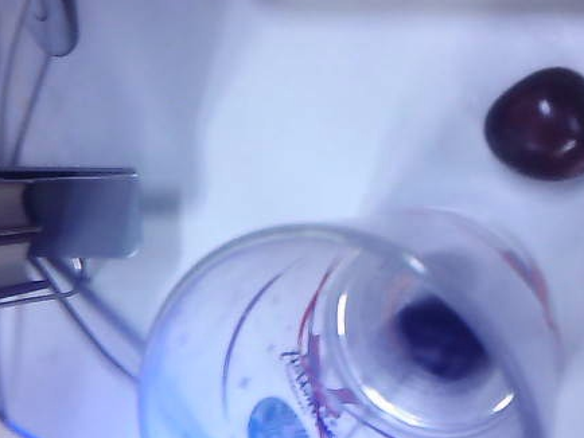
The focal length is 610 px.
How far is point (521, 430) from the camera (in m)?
0.183
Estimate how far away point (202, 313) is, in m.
0.139
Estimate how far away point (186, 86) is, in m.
0.223
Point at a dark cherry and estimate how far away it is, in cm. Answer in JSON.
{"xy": [440, 339], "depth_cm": 18.7}
